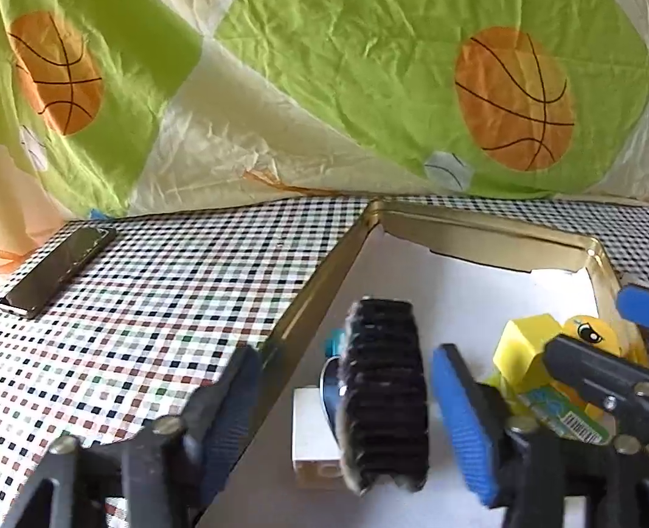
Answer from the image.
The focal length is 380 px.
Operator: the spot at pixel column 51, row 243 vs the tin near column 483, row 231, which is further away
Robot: the spot at pixel column 51, row 243
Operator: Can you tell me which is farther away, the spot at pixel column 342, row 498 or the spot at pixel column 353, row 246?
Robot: the spot at pixel column 353, row 246
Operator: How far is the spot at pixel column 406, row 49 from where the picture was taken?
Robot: 30 centimetres
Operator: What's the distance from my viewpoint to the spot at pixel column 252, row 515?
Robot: 13 centimetres
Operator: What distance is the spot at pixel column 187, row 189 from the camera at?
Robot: 40 centimetres
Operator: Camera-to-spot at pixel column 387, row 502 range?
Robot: 14 centimetres
